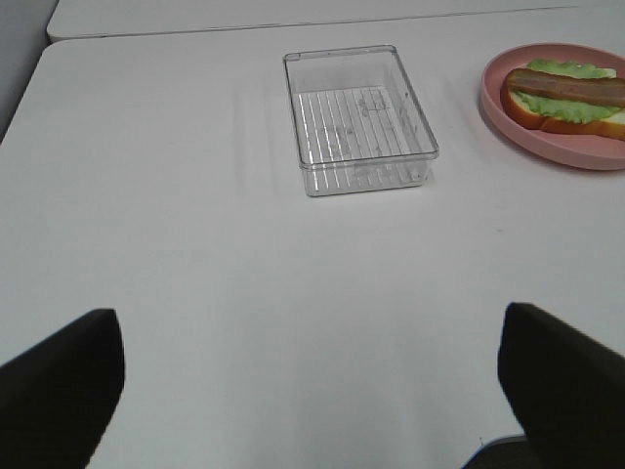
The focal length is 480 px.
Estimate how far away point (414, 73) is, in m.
0.620
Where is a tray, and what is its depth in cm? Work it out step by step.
Position in the image: (422, 132)
Edges: (294, 128), (422, 111)
Size in the image = sqrt((422 - 294)^2 + (128 - 111)^2) = 129 px
True size ≈ 14.5 cm
Distance from the camera = focal length * true size / size in the image = 480 * 14.5 / 129 = 54.0 cm
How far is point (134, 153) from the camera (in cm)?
52.5
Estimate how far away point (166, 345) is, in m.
0.379
